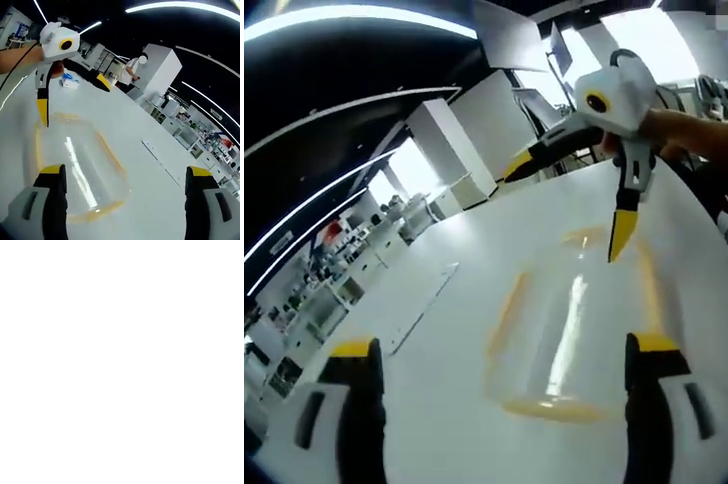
Which of the spot at pixel 409,381 and the spot at pixel 512,213 is at the greater distance from the camera? Tell me briefly.
Answer:
The spot at pixel 512,213, by depth.
Quick sanity check: the white table at 456,333 more than 10 centimetres out from the camera? (Y/N)
Answer:
Y.
From the camera, how far is the spot at pixel 338,318? Tell me briefly.
Answer:
Estimated at 160.3 centimetres.
I need the actual distance from the spot at pixel 330,316 to the white table at 456,333, not the on-screen one. Tell me briefly.
Answer:
Roughly 201.3 centimetres in a straight line.
